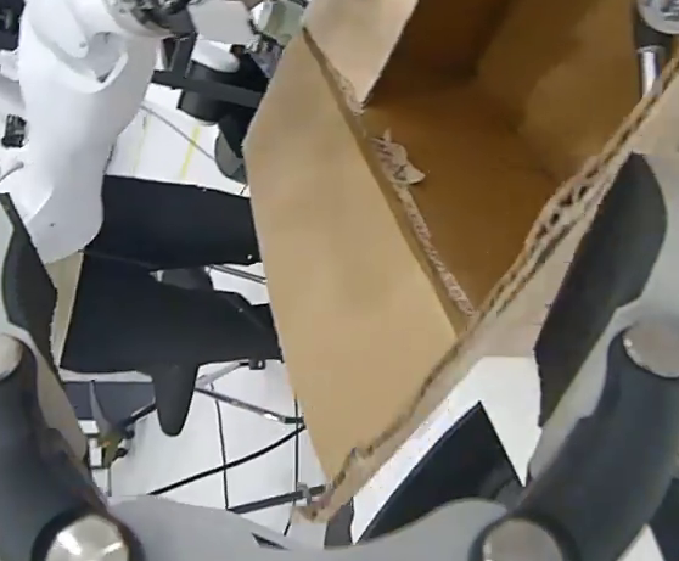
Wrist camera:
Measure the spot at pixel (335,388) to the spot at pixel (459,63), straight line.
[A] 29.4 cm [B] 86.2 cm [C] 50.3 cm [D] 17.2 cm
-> [A] 29.4 cm
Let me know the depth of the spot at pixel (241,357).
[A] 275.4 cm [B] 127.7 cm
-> [B] 127.7 cm
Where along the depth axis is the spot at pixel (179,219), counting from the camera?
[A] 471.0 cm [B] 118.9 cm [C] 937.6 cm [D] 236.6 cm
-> [B] 118.9 cm
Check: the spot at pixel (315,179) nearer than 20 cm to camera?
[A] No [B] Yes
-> [A] No
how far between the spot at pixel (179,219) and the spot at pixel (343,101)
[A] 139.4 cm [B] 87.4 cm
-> [B] 87.4 cm
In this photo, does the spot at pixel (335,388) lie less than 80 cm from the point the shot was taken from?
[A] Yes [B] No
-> [A] Yes
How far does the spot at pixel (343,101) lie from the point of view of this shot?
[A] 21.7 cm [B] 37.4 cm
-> [B] 37.4 cm
